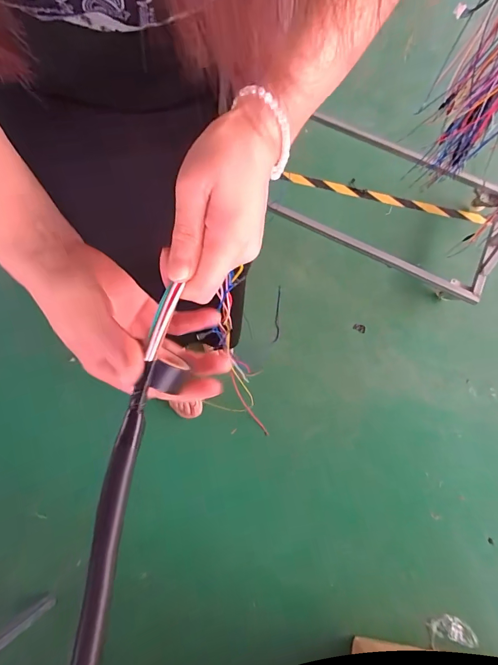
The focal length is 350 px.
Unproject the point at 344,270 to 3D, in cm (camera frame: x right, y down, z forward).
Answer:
(32.1, -20.8, 118.0)

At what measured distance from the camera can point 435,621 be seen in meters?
0.900

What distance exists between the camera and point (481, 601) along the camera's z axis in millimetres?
904

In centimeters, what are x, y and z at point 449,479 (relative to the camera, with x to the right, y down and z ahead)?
(58.3, 42.8, 102.3)

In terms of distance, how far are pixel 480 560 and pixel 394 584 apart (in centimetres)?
24.3

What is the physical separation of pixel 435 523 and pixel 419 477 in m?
0.119

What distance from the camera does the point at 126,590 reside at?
0.925m

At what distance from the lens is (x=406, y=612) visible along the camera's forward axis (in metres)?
0.912

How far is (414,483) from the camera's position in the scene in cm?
103.3

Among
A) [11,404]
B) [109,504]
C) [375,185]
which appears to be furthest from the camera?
[11,404]

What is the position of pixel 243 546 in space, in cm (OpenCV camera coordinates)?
(-1.5, 63.0, 103.4)

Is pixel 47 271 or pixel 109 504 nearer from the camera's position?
pixel 109 504

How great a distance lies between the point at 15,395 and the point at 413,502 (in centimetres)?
183.3

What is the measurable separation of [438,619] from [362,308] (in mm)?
867

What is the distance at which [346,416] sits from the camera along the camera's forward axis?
1111 mm

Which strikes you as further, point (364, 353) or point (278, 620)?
point (364, 353)

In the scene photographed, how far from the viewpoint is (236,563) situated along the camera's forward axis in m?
1.014

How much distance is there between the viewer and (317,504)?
104.0 cm

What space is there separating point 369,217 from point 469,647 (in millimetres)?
1334

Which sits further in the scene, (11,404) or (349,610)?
(11,404)

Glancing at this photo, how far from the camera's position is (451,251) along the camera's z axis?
122.2 centimetres

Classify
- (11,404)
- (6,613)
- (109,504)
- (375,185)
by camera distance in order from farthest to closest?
(11,404), (375,185), (6,613), (109,504)

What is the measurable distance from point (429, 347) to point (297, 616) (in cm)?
86.7
